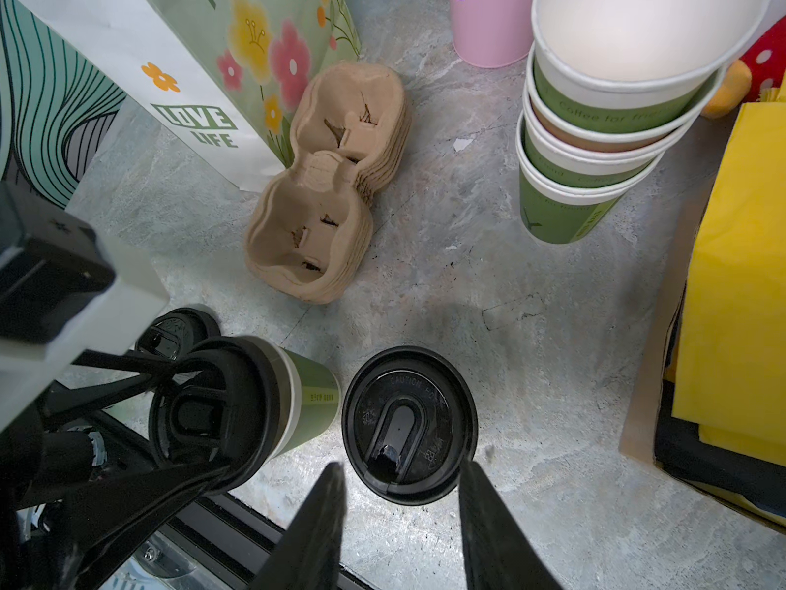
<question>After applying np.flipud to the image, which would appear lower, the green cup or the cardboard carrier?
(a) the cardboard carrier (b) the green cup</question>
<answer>a</answer>
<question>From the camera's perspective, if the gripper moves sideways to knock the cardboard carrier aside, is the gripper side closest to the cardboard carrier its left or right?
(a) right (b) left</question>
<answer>b</answer>
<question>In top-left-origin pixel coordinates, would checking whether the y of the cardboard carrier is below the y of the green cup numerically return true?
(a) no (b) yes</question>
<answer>b</answer>
